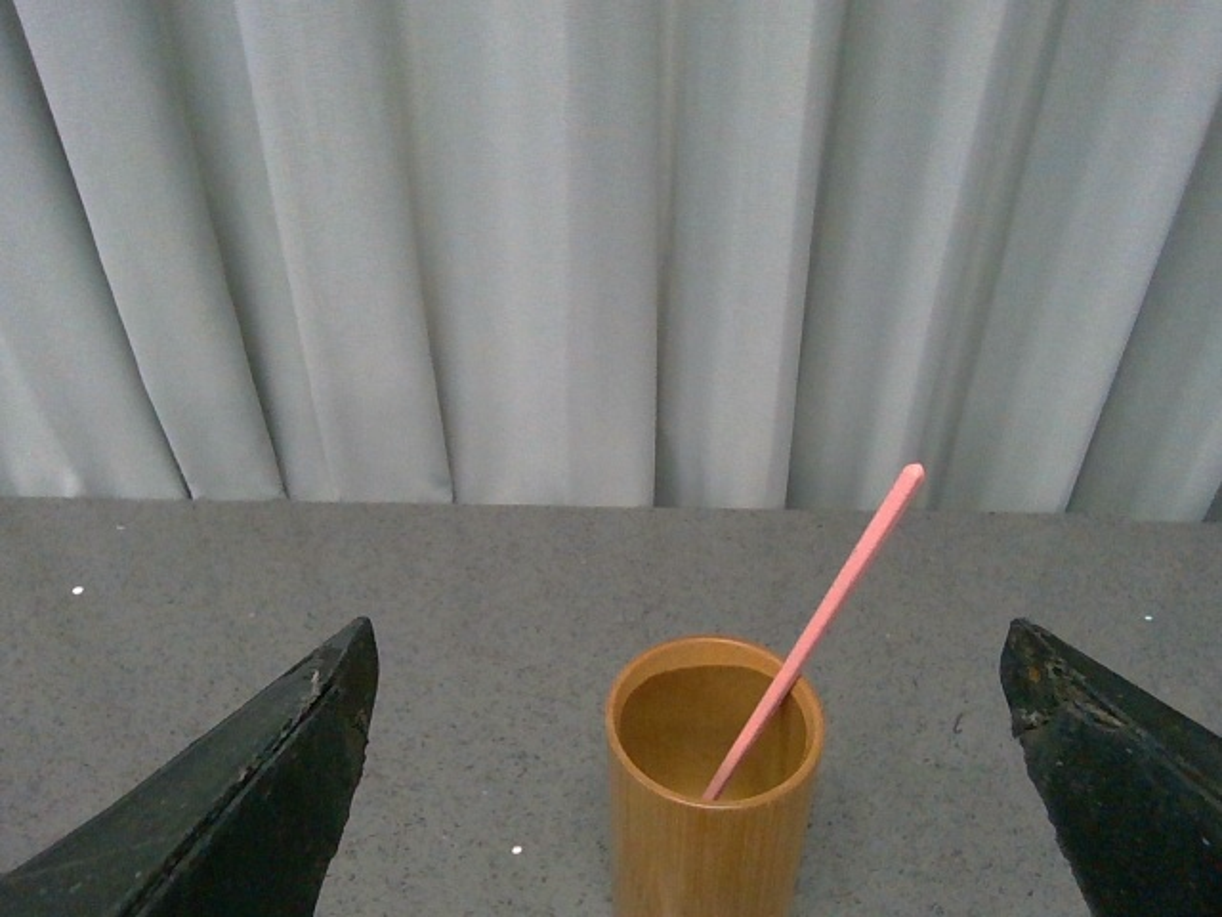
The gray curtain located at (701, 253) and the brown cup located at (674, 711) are 35.1 cm apart.
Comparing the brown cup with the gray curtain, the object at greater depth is the gray curtain.
